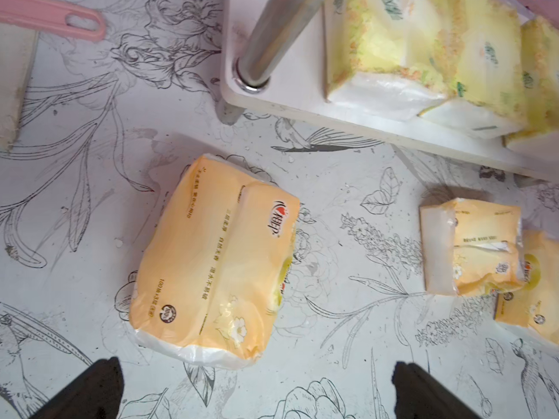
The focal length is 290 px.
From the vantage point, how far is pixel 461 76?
267 millimetres

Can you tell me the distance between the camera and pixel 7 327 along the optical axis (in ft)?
0.596

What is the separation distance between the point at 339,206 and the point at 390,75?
134 mm

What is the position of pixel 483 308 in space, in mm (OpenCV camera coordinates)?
(258, 119, 390)

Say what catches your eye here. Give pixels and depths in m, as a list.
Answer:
- lone orange pack (217,260): 0.205 m

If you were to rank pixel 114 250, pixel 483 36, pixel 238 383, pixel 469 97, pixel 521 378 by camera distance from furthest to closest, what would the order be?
pixel 521 378
pixel 483 36
pixel 469 97
pixel 238 383
pixel 114 250

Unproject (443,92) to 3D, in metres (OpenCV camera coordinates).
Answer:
(0.129, -0.087, 0.242)

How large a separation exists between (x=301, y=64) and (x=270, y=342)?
22.4cm

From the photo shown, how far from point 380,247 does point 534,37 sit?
25.1cm

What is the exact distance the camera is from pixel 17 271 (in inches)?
7.40

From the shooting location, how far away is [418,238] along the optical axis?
1.176 feet

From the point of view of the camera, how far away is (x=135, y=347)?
21.3 cm

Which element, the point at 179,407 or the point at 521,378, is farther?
the point at 521,378

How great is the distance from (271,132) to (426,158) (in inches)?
8.53

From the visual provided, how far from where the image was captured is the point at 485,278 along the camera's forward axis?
34.1 cm

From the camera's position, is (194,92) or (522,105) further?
(522,105)

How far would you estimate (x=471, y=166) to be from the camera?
1.383ft

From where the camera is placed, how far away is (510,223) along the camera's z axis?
1.234 ft
